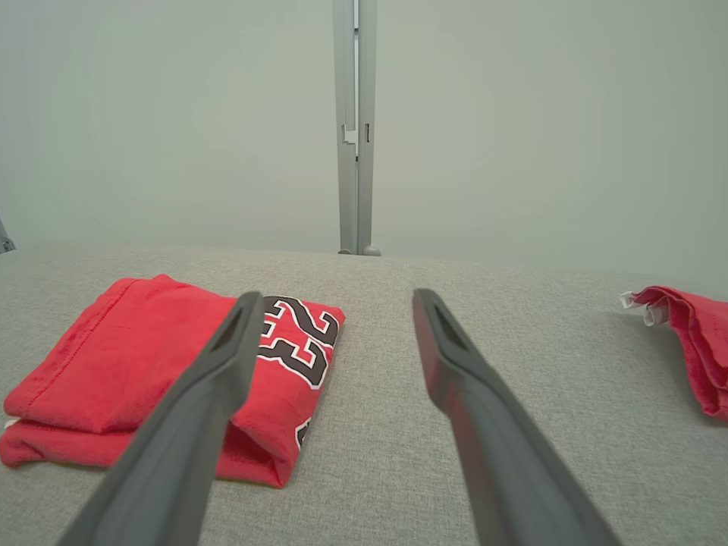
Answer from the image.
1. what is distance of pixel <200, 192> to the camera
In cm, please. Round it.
I'd say 84 cm.
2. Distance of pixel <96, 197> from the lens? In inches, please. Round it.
35 in from the camera.
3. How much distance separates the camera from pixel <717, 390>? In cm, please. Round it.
The camera is 27 cm from pixel <717, 390>.
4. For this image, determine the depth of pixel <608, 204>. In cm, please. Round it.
It's roughly 76 cm from the lens.
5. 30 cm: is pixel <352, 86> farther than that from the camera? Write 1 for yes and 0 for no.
1
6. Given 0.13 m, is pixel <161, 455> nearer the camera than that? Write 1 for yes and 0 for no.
1
